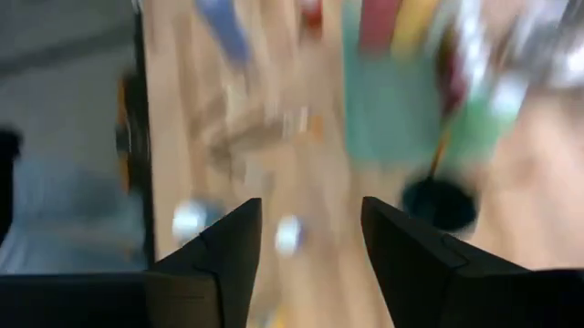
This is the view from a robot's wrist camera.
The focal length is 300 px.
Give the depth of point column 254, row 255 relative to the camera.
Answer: around 9.1 cm
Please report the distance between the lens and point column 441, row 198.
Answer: around 35.9 cm
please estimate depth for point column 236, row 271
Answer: around 7.1 cm
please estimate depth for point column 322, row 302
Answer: around 41.2 cm
